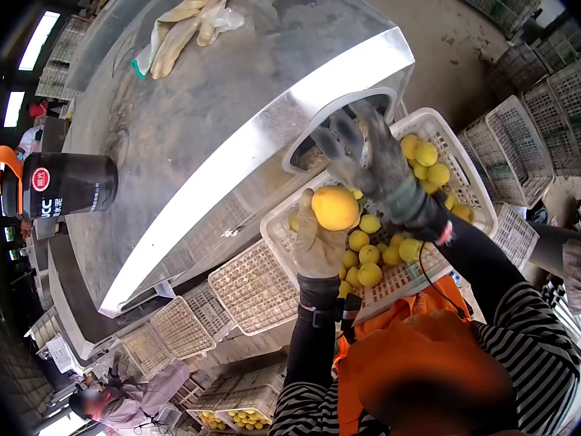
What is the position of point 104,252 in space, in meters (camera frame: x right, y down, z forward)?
(-0.381, 0.066, 0.334)

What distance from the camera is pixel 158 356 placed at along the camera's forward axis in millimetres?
1013

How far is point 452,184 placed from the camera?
1.718 ft

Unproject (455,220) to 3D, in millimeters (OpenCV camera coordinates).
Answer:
(227, 2, 248)

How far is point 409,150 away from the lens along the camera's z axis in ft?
1.802

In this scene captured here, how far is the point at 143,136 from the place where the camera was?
10.57 inches

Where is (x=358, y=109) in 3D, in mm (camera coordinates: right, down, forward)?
(131, -217, 393)

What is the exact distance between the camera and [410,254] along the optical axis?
0.559 metres

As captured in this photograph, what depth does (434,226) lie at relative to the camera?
255mm

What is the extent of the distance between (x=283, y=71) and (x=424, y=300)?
0.535m

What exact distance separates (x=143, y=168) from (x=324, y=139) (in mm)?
325

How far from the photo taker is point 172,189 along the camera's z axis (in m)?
0.256

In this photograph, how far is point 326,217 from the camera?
33.2 centimetres

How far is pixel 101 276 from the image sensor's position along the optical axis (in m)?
0.353

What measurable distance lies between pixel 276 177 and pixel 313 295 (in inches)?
17.76
